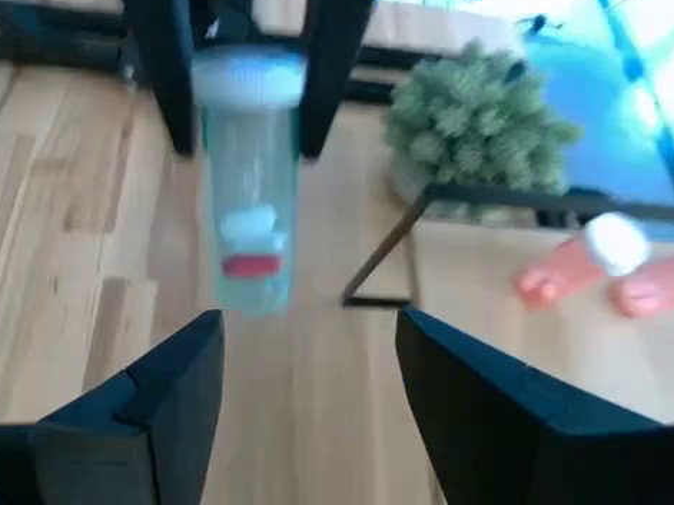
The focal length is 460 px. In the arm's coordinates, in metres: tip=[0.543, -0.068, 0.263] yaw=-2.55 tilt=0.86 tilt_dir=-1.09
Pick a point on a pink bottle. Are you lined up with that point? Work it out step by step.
Pink bottle: at (606, 249)
Spot straight below the gripper: (242, 442)
Error right in the picture ≈ 0.148 m
Error up in the picture ≈ 0.061 m
Picture right, in the arm's axes = (cos(yaw), sin(yaw)) = (cos(-2.55), sin(-2.55)) = (-0.830, -0.558)
Picture up, in the arm's axes = (-sin(yaw), cos(yaw)) = (0.558, -0.830)
Move = error right × picture right + error up × picture up = 0.148 × (-0.830, -0.558) + 0.061 × (0.558, -0.830) = (-0.089, -0.133) m
New position = tip + move = (0.543, -0.068) + (-0.089, -0.133) = (0.454, -0.201) m
Distance to move = √((-0.089)² + (-0.133)²) = 0.160 m
Lined up (within 0.02 m)? 0.160 ≥ 0.02, so no
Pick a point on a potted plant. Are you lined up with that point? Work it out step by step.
Potted plant: at (475, 133)
Spot straight below the gripper: (242, 442)
Error right in the picture ≈ 0.162 m
Error up in the picture ≈ 0.205 m
Picture right, in the arm's axes = (cos(yaw), sin(yaw)) = (cos(-2.55), sin(-2.55)) = (-0.830, -0.558)
Picture up, in the arm's axes = (-sin(yaw), cos(yaw)) = (0.558, -0.830)
Move = error right × picture right + error up × picture up = 0.162 × (-0.830, -0.558) + 0.205 × (0.558, -0.830) = (-0.020, -0.261) m
New position = tip + move = (0.543, -0.068) + (-0.020, -0.261) = (0.523, -0.329) m
Distance to move = √((-0.020)² + (-0.261)²) = 0.262 m
Lined up (within 0.02 m)? 0.262 ≥ 0.02, so no
